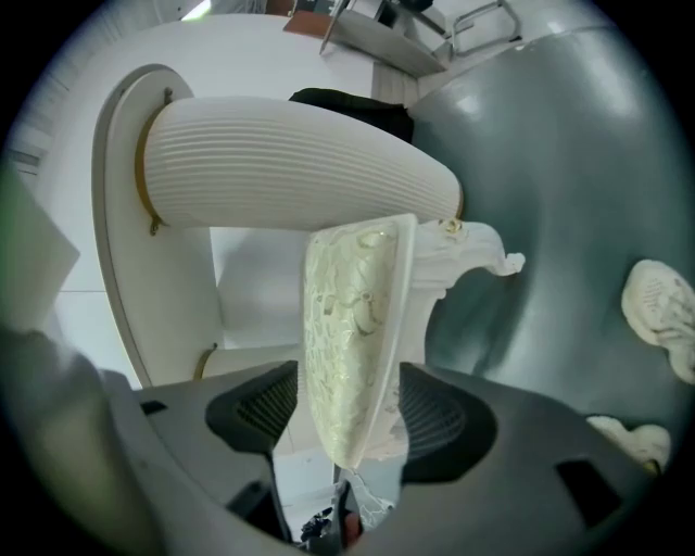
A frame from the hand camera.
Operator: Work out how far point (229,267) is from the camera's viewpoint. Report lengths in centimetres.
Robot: 61.4 cm
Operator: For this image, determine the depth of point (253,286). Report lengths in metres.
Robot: 0.673 m
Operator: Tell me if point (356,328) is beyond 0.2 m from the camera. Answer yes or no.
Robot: no
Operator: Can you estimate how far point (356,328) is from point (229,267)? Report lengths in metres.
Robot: 0.715 m
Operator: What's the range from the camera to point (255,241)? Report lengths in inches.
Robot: 25.5 in
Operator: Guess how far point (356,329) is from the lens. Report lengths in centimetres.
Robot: 12.6 cm
